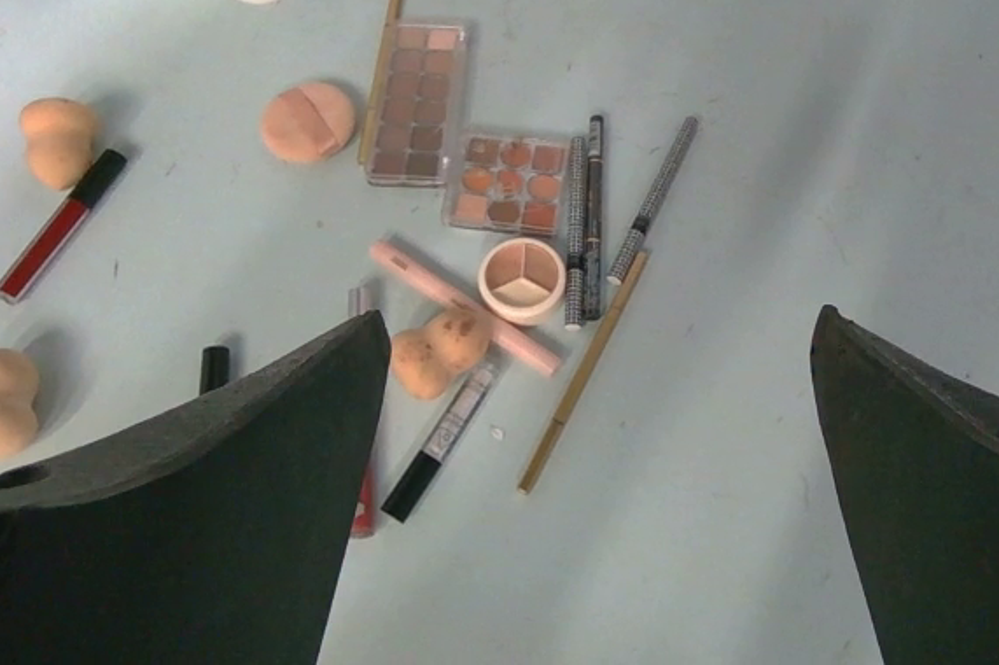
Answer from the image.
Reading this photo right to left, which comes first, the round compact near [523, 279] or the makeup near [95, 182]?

The round compact

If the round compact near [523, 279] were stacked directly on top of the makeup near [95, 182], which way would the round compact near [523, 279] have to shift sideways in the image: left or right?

Left

